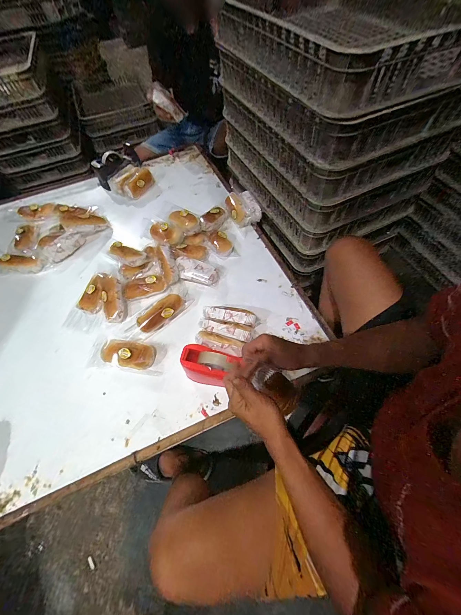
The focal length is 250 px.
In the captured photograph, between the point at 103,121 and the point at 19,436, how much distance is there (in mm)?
1520

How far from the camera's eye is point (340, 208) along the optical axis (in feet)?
2.085

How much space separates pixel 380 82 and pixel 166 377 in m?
0.769

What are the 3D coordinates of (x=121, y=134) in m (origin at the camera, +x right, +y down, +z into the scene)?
(-0.605, -0.953, 1.376)

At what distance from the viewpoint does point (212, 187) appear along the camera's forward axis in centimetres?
106.9

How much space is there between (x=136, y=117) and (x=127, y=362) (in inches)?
52.54

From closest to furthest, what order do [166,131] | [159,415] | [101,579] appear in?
[159,415], [101,579], [166,131]

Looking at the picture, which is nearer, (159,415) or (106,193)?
(159,415)

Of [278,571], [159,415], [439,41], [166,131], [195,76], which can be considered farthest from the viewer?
[166,131]

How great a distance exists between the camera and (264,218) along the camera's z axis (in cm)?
88.0

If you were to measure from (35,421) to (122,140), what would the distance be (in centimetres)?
144.0

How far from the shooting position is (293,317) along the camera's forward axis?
0.736 meters

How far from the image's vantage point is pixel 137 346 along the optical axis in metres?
0.692

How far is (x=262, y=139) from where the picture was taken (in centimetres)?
72.1

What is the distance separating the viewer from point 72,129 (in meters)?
1.344

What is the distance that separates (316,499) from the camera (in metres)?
0.356

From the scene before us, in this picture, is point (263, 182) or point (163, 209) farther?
point (163, 209)

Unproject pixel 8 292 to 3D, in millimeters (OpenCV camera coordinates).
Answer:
(-767, -52, 860)

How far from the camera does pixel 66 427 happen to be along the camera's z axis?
25.17 inches

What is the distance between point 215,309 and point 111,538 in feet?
2.537

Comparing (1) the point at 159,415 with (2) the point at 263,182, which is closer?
(1) the point at 159,415

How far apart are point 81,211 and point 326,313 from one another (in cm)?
101.7

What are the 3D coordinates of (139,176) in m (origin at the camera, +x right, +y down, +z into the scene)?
(-0.386, -0.555, 1.058)
